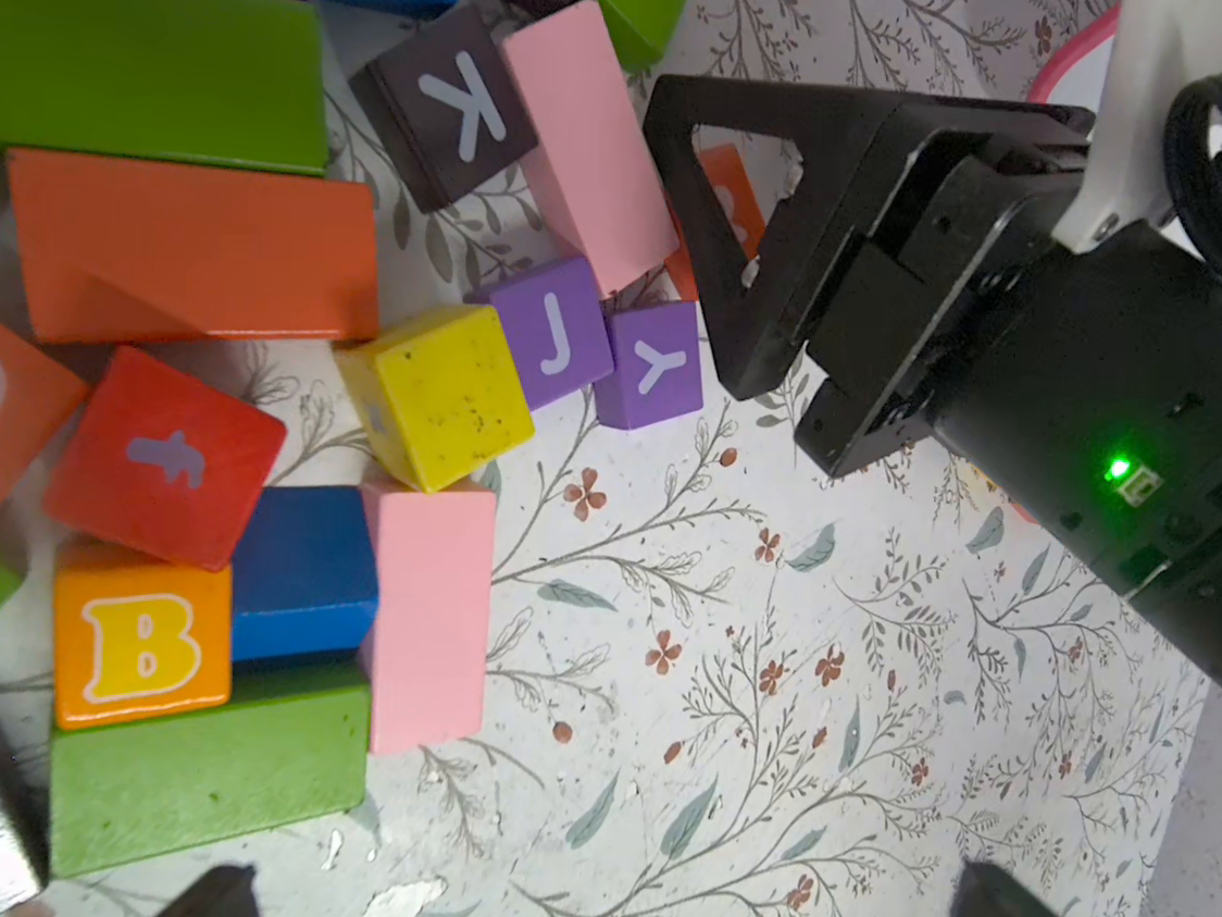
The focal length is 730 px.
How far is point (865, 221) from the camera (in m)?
0.138
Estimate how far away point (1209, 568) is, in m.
0.122
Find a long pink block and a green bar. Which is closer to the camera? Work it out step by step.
Long pink block: at (589, 171), depth ≈ 18.0 cm
Green bar: at (256, 764), depth ≈ 15.7 cm
Comparison: 15.7 < 18.0
Answer: green bar
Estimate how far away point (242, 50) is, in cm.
13.4
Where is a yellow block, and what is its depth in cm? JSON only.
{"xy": [429, 379], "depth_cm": 15.2}
